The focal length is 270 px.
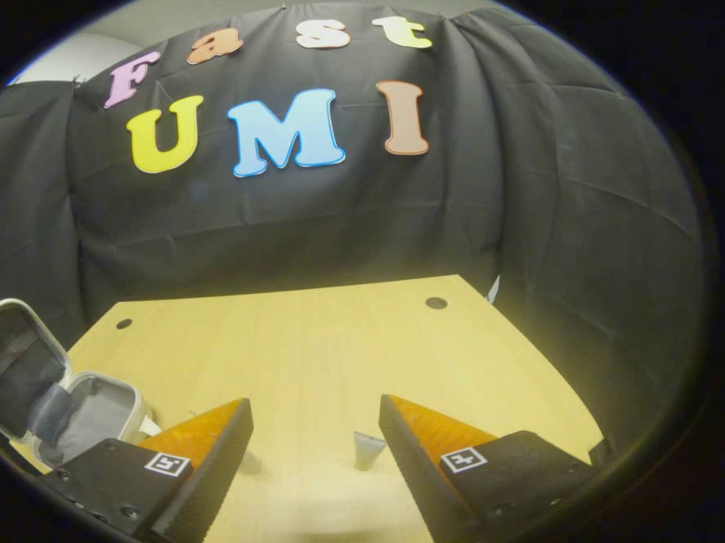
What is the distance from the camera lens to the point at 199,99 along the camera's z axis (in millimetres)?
596

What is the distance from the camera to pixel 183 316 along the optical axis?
1.713 feet

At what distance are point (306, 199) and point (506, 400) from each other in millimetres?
769

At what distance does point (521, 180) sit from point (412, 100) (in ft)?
1.518

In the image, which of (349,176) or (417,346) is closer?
(417,346)

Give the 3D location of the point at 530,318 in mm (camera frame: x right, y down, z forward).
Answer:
(529, 153, 676)

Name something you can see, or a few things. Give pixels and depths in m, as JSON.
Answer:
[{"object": "small tube", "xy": [368, 447], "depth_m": 0.194}]

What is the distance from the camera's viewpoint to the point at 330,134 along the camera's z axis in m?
0.719

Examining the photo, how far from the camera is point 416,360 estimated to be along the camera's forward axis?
17.01 inches

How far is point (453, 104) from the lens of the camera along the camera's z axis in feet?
2.293

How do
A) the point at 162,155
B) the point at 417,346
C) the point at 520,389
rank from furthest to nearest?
the point at 162,155, the point at 417,346, the point at 520,389

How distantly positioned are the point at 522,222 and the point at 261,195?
825mm

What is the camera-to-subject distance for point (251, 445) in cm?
25.2

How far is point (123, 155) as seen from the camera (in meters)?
0.581

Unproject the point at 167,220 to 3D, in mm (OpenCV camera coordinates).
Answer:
(-659, -216, 702)

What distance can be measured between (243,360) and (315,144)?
28.23 inches

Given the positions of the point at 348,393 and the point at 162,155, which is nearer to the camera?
the point at 348,393

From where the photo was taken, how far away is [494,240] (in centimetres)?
82.0
